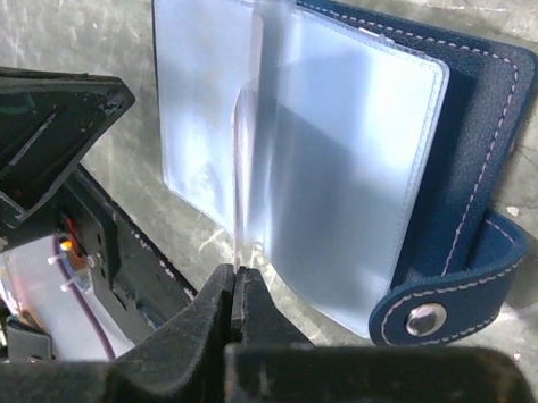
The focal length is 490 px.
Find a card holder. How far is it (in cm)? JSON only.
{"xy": [362, 108], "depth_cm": 13.5}
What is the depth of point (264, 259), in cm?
22.4
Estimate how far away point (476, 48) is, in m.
0.117
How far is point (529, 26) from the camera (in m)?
0.109
